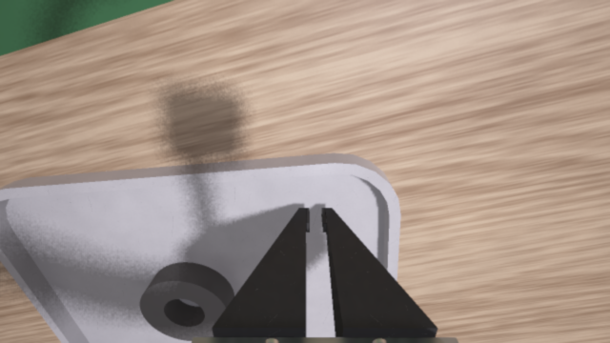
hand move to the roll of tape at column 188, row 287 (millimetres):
left by 93 / down by 63 / back by 5
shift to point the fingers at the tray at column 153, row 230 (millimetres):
left by 119 / down by 25
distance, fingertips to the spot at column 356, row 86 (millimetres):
82
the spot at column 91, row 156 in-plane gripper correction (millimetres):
left by 150 / up by 32
